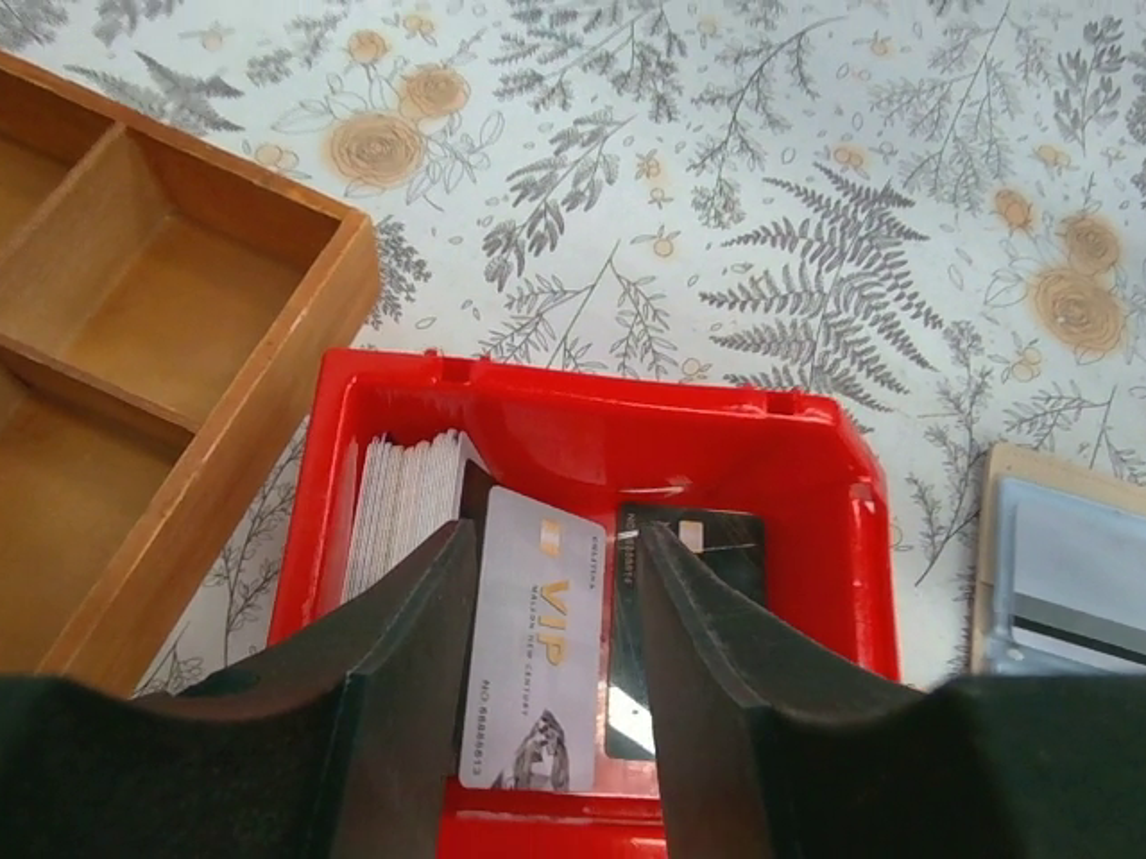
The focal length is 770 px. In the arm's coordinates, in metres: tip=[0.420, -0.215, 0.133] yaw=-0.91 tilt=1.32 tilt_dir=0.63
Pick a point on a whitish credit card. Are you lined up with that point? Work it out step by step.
Whitish credit card: pixel (534, 654)
Spot straight below the gripper: (525, 632)
Offset right in the picture ≈ 0.003 m
Offset up in the picture ≈ -0.006 m
Picture right, in the arm's axes = (cos(yaw), sin(yaw)) = (cos(-0.91), sin(-0.91)) = (0.614, -0.790)
Picture up, in the arm's axes = (-sin(yaw), cos(yaw)) = (0.790, 0.614)
Move = offset right · picture right + offset up · picture up = 0.003 · (0.614, -0.790) + (-0.006) · (0.790, 0.614) = (-0.003, -0.006) m
Goal = tip + move = (0.420, -0.215) + (-0.003, -0.006) = (0.417, -0.221) m
Distance to move = √((-0.003)² + (-0.006)²) = 0.007 m
Lined up (within 0.02 m)? 0.007 < 0.02, so yes
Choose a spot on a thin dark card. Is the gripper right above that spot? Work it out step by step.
Thin dark card: pixel (724, 535)
Spot straight below the gripper: (525, 632)
Offset right in the picture ≈ 0.071 m
Offset up in the picture ≈ 0.040 m
Picture right, in the arm's axes = (cos(yaw), sin(yaw)) = (cos(-0.91), sin(-0.91)) = (0.614, -0.790)
Picture up, in the arm's axes = (-sin(yaw), cos(yaw)) = (0.790, 0.614)
Move = offset right · picture right + offset up · picture up = 0.071 · (0.614, -0.790) + 0.040 · (0.790, 0.614) = (0.075, -0.032) m
Goal = tip + move = (0.420, -0.215) + (0.075, -0.032) = (0.495, -0.247) m
Distance to move = √(0.075² + (-0.032)²) = 0.082 m
Lined up (within 0.02 m)? 0.082 ≥ 0.02, so no
